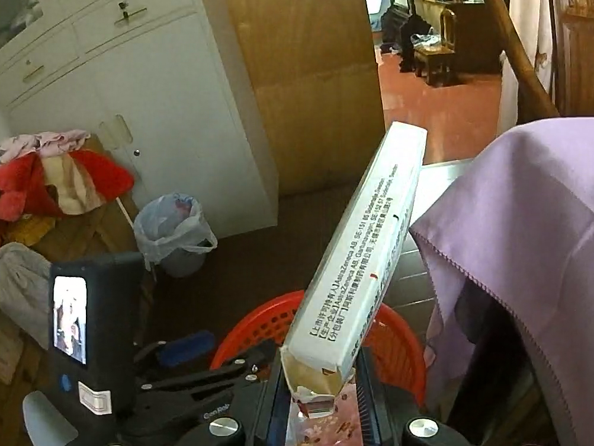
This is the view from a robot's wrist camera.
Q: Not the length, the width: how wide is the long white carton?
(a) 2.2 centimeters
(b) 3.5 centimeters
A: (a)
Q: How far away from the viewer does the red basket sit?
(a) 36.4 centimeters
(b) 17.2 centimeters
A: (a)
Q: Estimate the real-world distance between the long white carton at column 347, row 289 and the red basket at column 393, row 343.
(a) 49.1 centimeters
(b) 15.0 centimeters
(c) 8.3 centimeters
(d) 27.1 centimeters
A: (d)
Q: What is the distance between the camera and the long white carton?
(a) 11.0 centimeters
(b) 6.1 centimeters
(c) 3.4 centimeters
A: (a)
